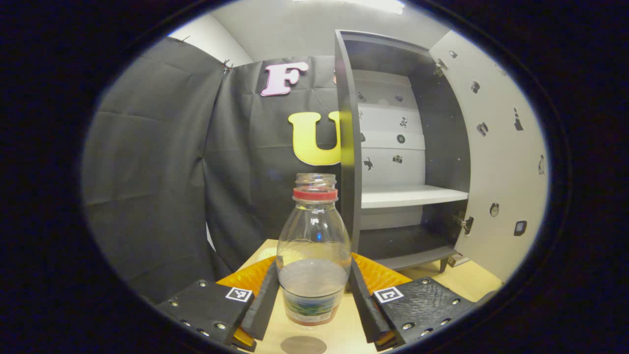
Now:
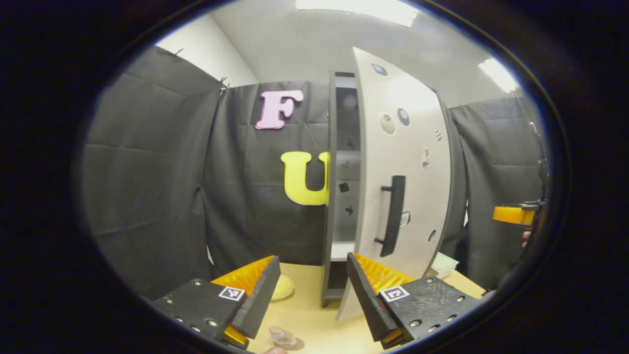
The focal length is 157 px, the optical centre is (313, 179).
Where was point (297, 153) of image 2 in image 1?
[306, 113]
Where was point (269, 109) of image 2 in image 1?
[274, 79]
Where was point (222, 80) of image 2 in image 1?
[225, 62]
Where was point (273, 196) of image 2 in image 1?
[281, 158]
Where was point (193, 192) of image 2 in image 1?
[194, 162]
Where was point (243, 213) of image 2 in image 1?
[248, 181]
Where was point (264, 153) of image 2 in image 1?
[270, 117]
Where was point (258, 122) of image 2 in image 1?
[264, 90]
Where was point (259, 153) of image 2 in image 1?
[265, 117]
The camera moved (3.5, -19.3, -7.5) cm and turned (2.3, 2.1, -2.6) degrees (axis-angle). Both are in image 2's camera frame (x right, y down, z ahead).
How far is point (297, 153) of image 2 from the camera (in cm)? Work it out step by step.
In image 1: (306, 113)
Lens distortion: too large to triangulate
Estimated depth ~ 82.4 cm
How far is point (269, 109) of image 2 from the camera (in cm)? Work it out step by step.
In image 1: (274, 79)
Lens distortion: too large to triangulate
Estimated depth ~ 86.1 cm
